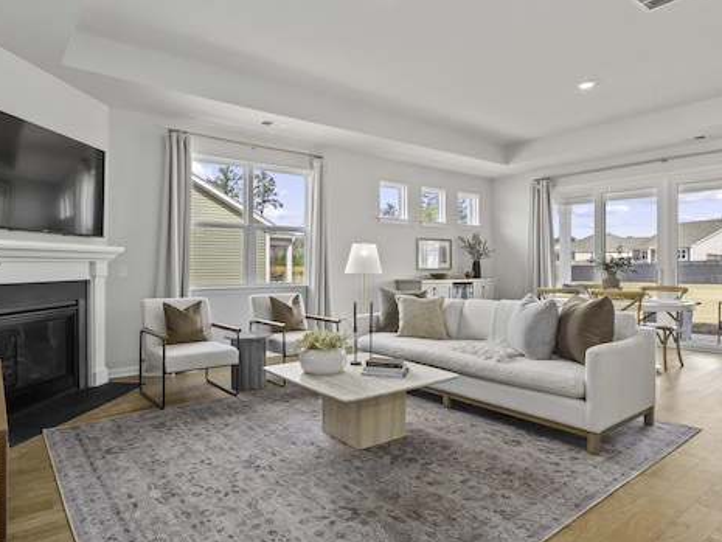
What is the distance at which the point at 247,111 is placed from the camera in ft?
14.7

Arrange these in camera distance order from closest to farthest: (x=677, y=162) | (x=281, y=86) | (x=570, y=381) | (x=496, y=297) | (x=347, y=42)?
(x=570, y=381) → (x=347, y=42) → (x=281, y=86) → (x=677, y=162) → (x=496, y=297)

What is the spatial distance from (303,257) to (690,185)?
500 cm

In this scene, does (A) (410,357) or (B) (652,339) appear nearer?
(B) (652,339)

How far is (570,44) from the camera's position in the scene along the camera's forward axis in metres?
3.94

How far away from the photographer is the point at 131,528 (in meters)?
1.90

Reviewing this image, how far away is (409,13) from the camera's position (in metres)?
3.37

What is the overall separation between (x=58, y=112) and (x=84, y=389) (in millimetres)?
2285

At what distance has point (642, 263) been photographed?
22.1ft

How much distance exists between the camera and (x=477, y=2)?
325 centimetres

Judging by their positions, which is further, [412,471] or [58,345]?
[58,345]

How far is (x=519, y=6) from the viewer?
332 cm

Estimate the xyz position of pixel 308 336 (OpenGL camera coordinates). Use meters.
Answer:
(-0.33, -0.41, -2.96)

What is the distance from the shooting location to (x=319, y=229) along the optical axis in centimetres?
575

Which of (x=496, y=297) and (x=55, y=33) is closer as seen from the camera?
(x=55, y=33)

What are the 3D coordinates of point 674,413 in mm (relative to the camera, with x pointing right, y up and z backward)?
(2291, -1051, -3594)

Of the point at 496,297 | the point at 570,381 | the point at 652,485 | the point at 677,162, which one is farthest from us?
the point at 496,297

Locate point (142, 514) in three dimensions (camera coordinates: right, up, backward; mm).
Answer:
(-956, -1063, -2013)

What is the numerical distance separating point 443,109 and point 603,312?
10.5 ft

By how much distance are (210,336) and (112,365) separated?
3.40 feet

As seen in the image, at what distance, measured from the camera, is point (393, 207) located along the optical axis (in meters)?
6.87

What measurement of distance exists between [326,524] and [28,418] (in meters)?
2.50

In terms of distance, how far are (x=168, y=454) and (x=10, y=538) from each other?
90 centimetres
